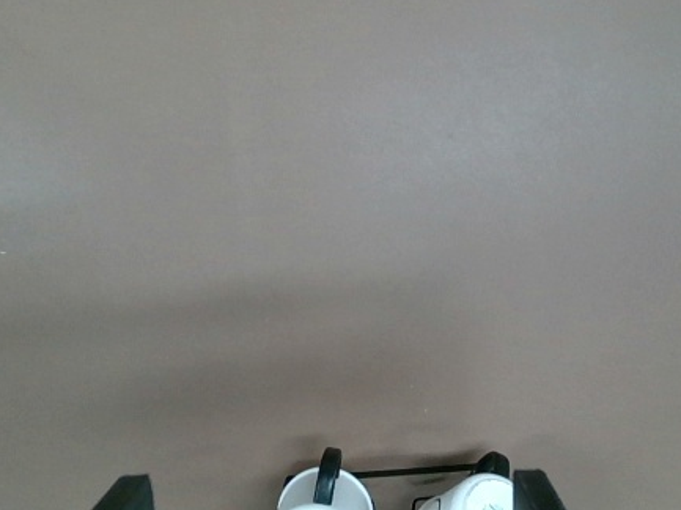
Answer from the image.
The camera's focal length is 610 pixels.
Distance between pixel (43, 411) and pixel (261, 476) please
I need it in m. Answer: ~0.251 m
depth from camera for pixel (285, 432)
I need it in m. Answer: ~0.663 m
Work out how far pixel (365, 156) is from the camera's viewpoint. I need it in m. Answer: ~0.628 m
